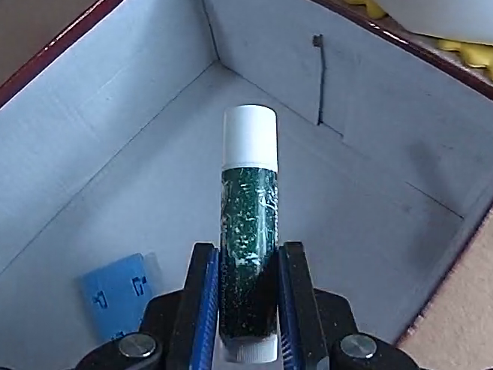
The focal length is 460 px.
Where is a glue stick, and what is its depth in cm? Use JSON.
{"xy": [251, 128], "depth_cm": 12.8}
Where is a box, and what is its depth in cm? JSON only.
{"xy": [88, 162], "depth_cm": 26.2}
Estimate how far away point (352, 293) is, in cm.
21.9
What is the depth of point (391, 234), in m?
0.231
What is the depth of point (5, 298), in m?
0.238
